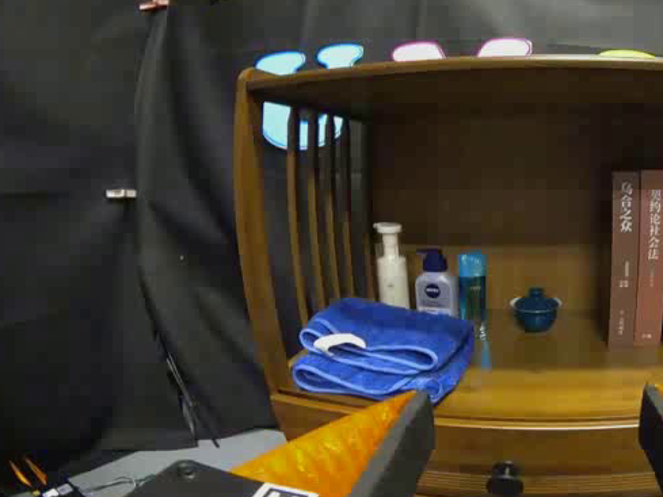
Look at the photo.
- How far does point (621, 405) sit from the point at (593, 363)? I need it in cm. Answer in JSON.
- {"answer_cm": 11.0}
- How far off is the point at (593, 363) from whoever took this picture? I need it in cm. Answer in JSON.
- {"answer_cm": 45.5}
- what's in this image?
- A wrist-camera view of a wooden cabinet with a folded blue towel, a few bottles, a small teal lidded pot and two books on its shelf, against a black curtain.
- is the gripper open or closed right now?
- It's open, with a wide gap between the fingers.
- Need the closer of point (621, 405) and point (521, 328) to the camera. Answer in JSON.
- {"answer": "point (621, 405)"}
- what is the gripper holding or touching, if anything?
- It doesn't appear to be holding anything.
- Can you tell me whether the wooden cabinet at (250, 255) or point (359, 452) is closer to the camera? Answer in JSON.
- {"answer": "point (359, 452)"}
